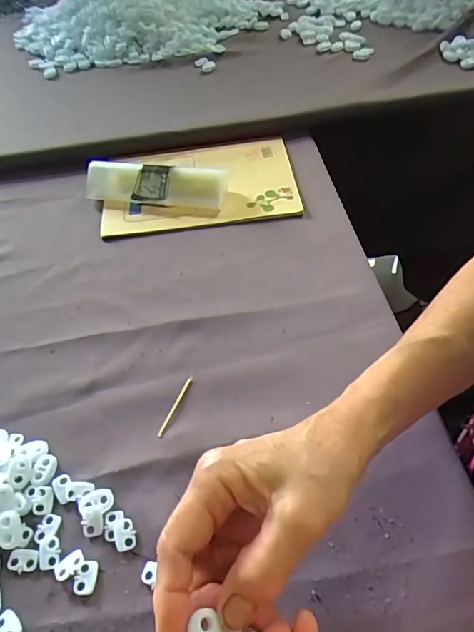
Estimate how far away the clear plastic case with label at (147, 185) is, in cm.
51.0
